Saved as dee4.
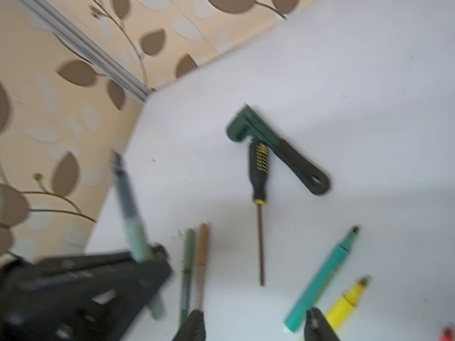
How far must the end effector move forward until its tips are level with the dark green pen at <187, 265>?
21.1 centimeters

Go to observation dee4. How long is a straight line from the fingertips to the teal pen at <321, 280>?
17.4 centimeters

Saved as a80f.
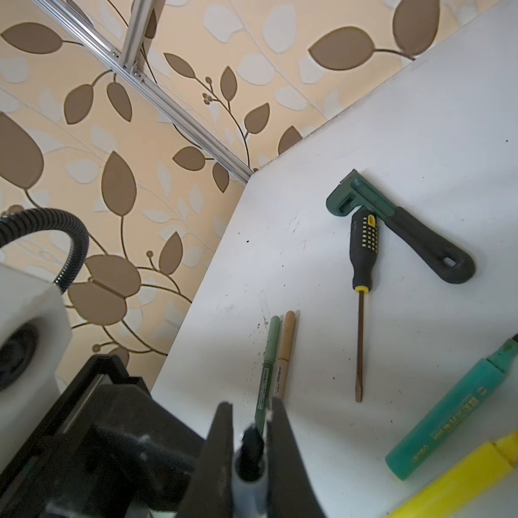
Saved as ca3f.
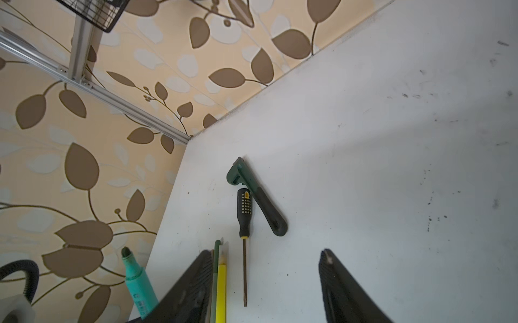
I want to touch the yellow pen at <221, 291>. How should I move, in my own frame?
Left by 7.8 centimeters, then down by 26.6 centimeters, then forward by 13.1 centimeters

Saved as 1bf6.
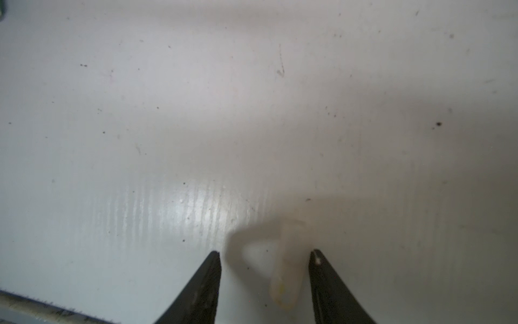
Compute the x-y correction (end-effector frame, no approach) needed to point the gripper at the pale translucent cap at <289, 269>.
Right by 1.4 centimeters, then down by 0.7 centimeters

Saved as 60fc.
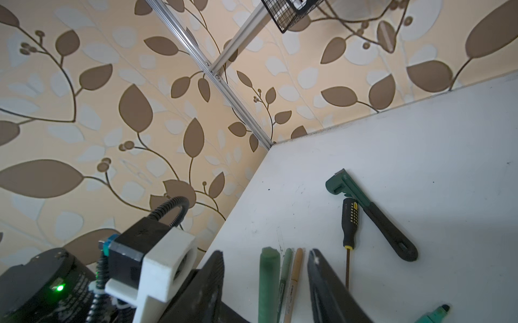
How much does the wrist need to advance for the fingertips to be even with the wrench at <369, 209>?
19.6 centimeters

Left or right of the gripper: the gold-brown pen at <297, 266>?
Right

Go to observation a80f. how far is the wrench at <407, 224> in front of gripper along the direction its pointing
20.3 centimeters

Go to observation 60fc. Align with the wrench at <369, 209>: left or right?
Right

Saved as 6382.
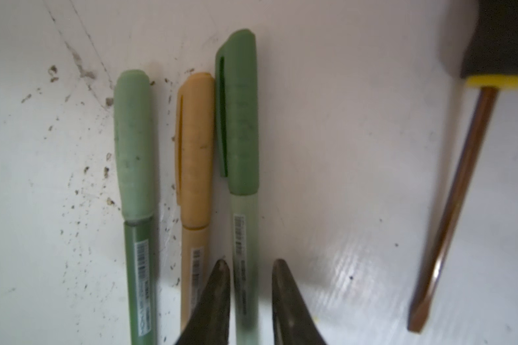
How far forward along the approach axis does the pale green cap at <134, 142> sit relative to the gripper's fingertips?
2.0 centimeters

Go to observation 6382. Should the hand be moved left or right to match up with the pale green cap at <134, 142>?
Left

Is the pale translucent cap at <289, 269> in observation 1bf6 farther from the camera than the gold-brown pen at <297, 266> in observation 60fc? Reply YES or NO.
NO

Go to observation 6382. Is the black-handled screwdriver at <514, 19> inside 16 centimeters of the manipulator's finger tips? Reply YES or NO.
YES

